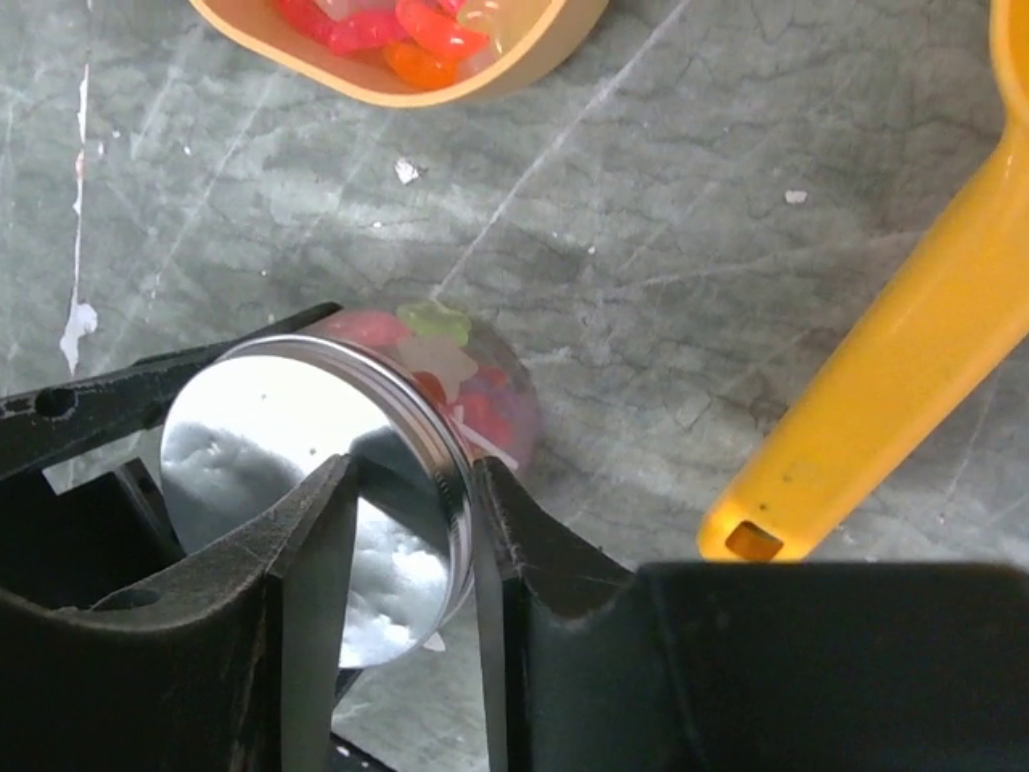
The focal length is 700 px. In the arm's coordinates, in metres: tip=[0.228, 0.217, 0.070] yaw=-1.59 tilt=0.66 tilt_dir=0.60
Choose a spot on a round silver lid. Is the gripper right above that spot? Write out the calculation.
Round silver lid: pixel (299, 401)
Where the gripper would land: (414, 470)
Error right in the image ~ -0.025 m
Error up in the image ~ 0.014 m
Image right, in the arm's axes = (cos(yaw), sin(yaw)) = (cos(-1.59), sin(-1.59)) = (-0.019, -1.000)
Image up, in the arm's axes = (-sin(yaw), cos(yaw)) = (1.000, -0.019)
Move = error right * image right + error up * image up = -0.025 * (-0.019, -1.000) + 0.014 * (1.000, -0.019) = (0.014, 0.025) m
New position = tip + move = (0.228, 0.217) + (0.014, 0.025) = (0.242, 0.242) m
Distance to move = sqrt(0.014**2 + 0.025**2) = 0.029 m
Lined up (within 0.02 m)? 0.029 >= 0.02, so no
